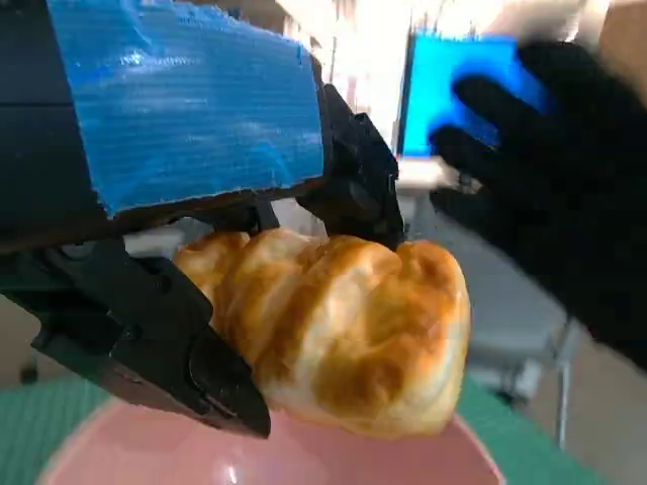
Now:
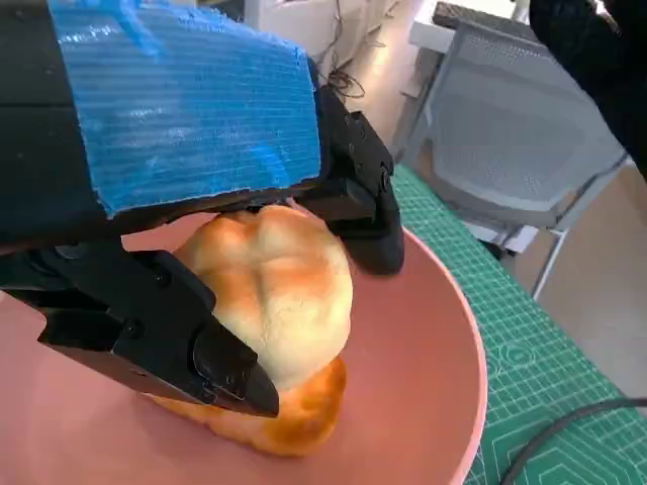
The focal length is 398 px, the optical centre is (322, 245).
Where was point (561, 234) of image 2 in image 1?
[563, 368]
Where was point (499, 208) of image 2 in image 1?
[495, 352]
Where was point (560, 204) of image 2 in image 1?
[551, 340]
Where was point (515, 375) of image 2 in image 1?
out of view
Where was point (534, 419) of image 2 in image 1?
out of view
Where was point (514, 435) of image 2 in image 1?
out of view
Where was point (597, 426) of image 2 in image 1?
out of view
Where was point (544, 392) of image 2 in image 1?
out of view
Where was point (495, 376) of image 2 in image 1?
out of view
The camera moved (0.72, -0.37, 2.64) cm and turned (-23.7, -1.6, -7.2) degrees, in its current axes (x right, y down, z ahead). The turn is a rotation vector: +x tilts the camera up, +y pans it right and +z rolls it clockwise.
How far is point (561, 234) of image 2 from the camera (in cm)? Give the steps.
Same point in image 1: (563, 368)
Lens distortion: small
Corrected for the turn = (563, 368) rotated by (23.7, 1.6, 7.2) degrees = (559, 229)
Parallax in y = 229 - 234 = -5 px, too small to triangulate
Estimated depth ≈ 109.1 cm
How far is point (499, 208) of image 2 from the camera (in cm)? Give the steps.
Same point in image 1: (495, 352)
Lens distortion: small
Corrected for the turn = (495, 352) rotated by (23.7, 1.6, 7.2) degrees = (498, 206)
Parallax in y = 206 - 208 = -2 px, too small to triangulate
Estimated depth ≈ 104.2 cm
